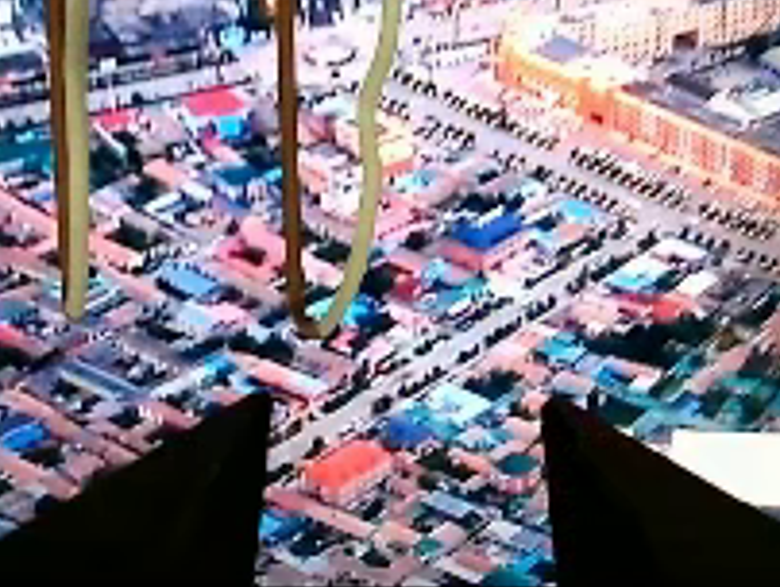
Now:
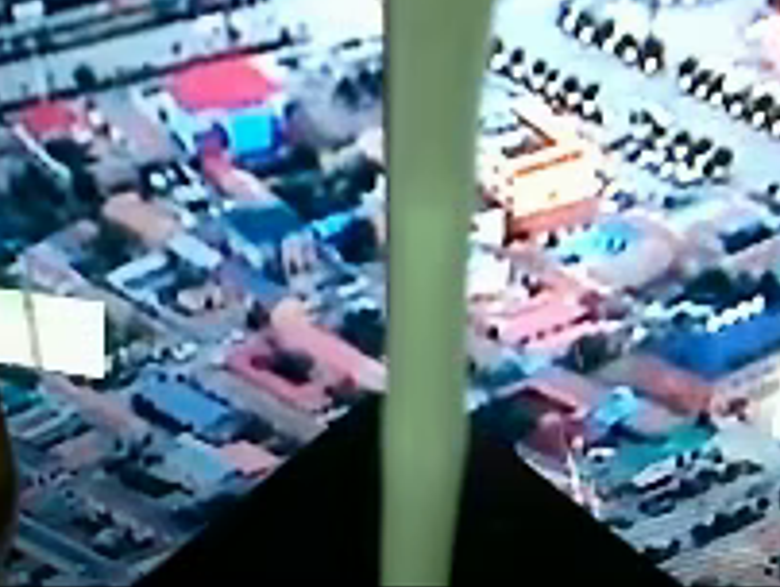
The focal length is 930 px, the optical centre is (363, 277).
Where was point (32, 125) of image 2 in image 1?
[105, 123]
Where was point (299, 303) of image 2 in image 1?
[257, 218]
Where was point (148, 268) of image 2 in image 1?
[169, 201]
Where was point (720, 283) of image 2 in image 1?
[478, 200]
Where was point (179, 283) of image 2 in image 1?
[187, 209]
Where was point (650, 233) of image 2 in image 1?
[441, 175]
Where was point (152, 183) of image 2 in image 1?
[173, 153]
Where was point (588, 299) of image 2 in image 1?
[415, 210]
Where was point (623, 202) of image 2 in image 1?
[425, 160]
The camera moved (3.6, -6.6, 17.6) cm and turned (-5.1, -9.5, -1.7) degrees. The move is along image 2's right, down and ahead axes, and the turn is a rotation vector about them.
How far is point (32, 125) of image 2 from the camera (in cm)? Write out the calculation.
Match in image 1: (105, 123)
Lens distortion: small
Corrected for the turn = (105, 123) rotated by (5.1, 9.5, 1.7) degrees = (268, 37)
Disparity in x = 268 − 32 = 236 px
Pixels from centre = 268 − 363 = -95 px
Depth = (focal length × move right − pixels from centre × move ahead) ÷ disparity = (930 × 3.6 − (-95) × 17.6) ÷ 236 = (3348 − (-1672)) ÷ 236 = 5020 ÷ 236 = 21.3 cm
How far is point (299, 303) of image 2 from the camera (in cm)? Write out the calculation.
Match in image 1: (257, 218)
Lens distortion: small
Corrected for the turn = (257, 218) rotated by (5.1, 9.5, 1.7) degrees = (415, 134)
Disparity in y = 134 − 303 = -169 px
Pixels from centre = 134 − 277 = -143 px
Depth = (focal length × move down − pixels from centre × move ahead) ÷ disparity = (930 × (-6.6) − (-143) × 17.6) ÷ (-169) = (-6138 − (-2516.8)) ÷ (-169) = -3621.2 ÷ (-169) = 21.4 cm
